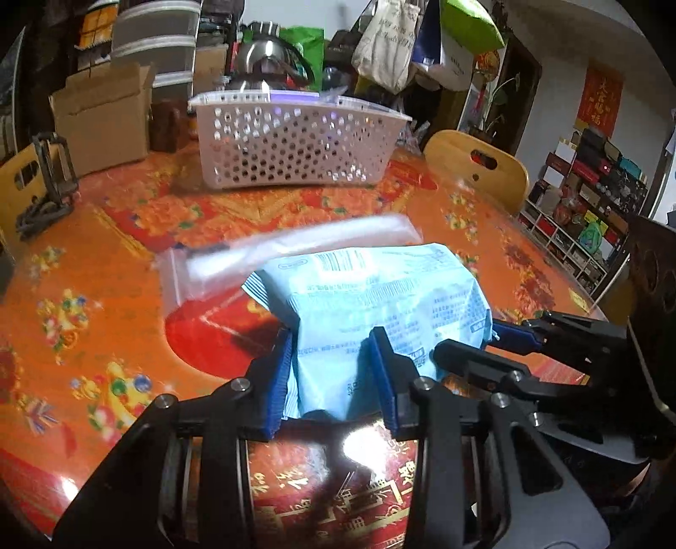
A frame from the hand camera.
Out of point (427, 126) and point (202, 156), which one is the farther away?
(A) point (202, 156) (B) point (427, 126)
(B)
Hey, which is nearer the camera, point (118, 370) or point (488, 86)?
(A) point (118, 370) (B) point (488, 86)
(A)
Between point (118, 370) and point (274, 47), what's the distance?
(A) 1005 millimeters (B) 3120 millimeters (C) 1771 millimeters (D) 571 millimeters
(D)
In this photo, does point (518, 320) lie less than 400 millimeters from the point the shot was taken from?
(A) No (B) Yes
(B)
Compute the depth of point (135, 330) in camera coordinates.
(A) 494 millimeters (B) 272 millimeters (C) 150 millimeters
(C)
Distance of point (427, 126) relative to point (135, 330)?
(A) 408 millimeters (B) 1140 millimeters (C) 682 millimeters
(B)
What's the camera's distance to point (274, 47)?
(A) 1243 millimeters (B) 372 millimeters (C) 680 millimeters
(B)
